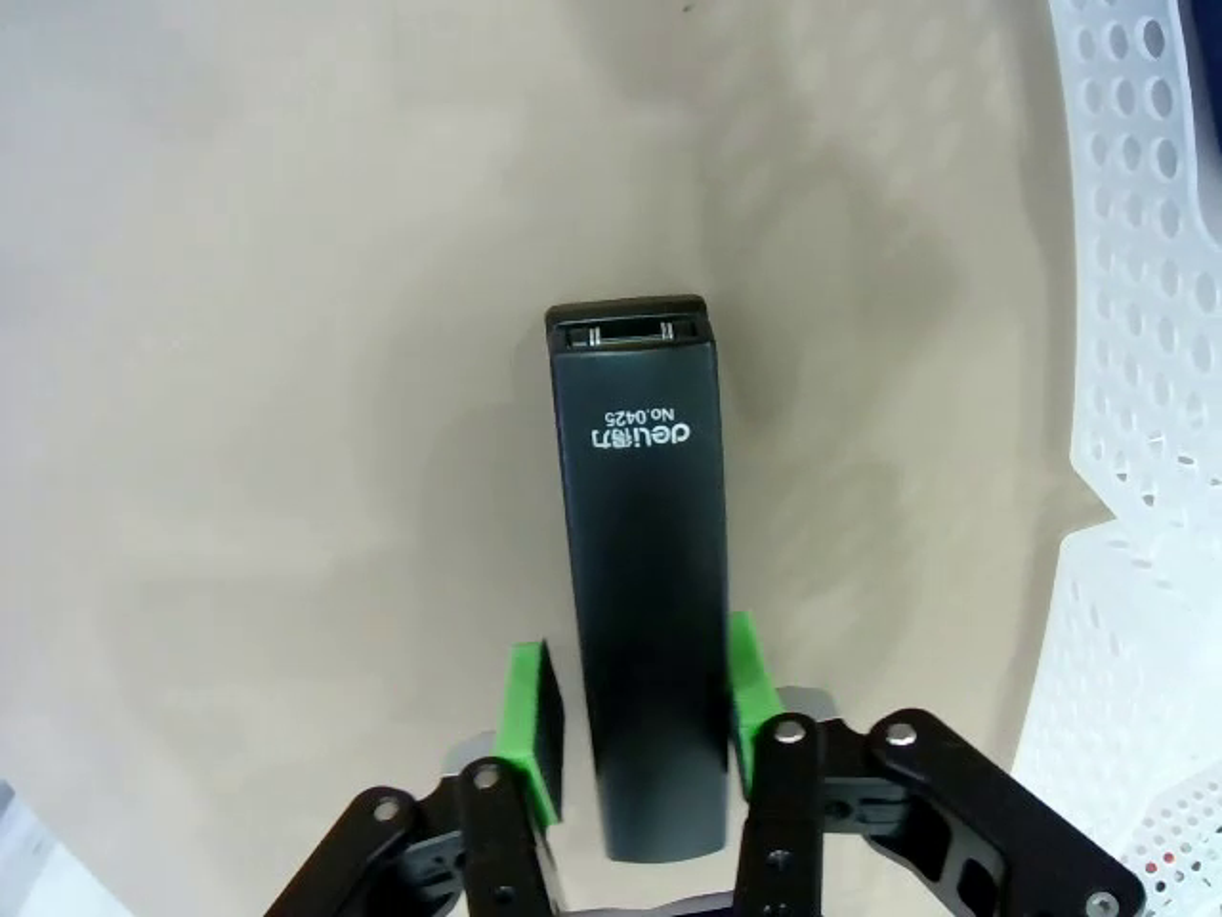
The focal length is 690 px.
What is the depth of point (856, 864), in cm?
23.8
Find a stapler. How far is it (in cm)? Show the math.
Pixel: (640, 554)
Edges: (573, 587), (725, 572)
Span in pixels = √((725 - 573)² + (587 - 572)²) = 153 px
True span ≈ 2.9 cm
Distance = focal length · true span / span in pixels = 690 · 2.9 / 153 = 13.1 cm
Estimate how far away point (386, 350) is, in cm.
14.8
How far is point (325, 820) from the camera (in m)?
0.205
